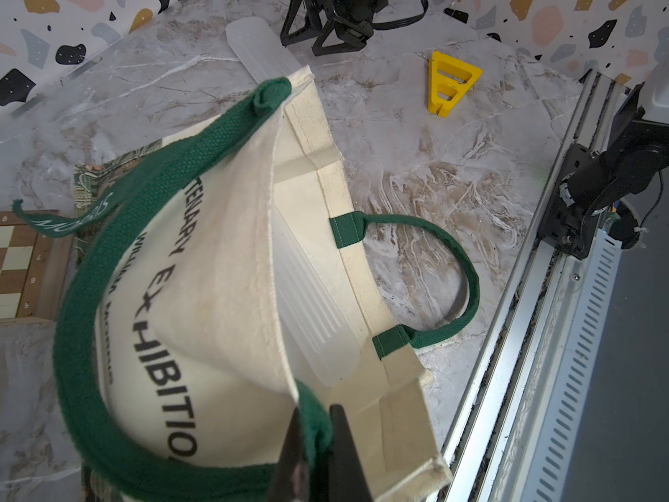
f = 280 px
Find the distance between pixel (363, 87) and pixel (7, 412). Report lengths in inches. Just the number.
24.2
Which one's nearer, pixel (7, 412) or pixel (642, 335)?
pixel (7, 412)
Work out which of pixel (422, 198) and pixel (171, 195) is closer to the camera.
pixel (171, 195)
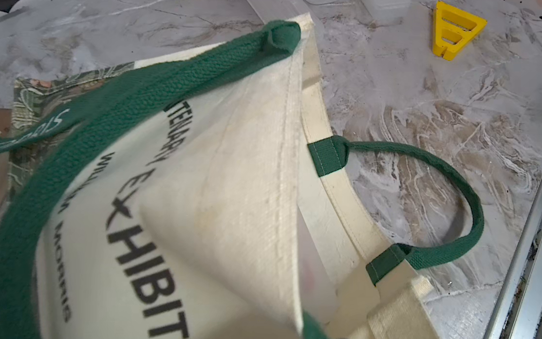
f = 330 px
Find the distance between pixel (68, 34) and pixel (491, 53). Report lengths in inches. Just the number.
25.4
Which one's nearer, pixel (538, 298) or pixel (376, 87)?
pixel (538, 298)
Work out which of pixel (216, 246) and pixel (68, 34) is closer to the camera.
pixel (216, 246)
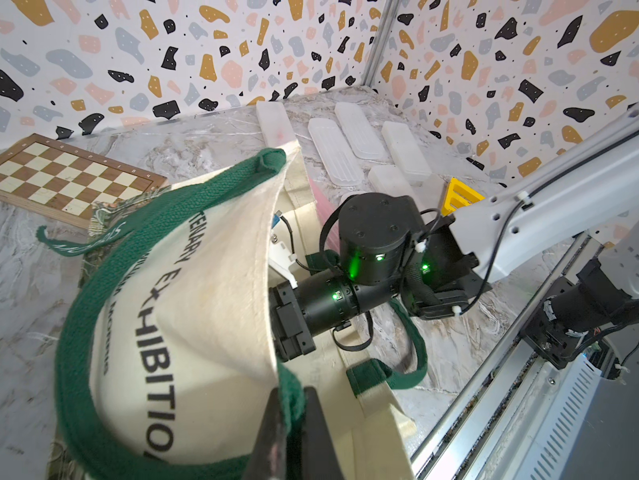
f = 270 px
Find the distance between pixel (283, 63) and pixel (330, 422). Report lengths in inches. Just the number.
30.1
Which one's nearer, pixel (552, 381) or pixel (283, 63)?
pixel (552, 381)
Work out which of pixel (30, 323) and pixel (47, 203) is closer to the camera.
pixel (30, 323)
